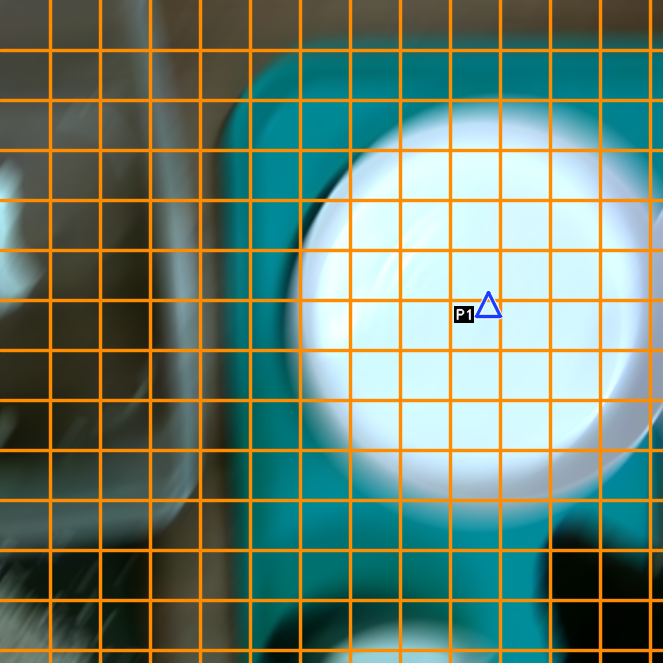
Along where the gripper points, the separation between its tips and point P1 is 197 mm.
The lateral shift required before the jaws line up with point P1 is 112 mm to the right.
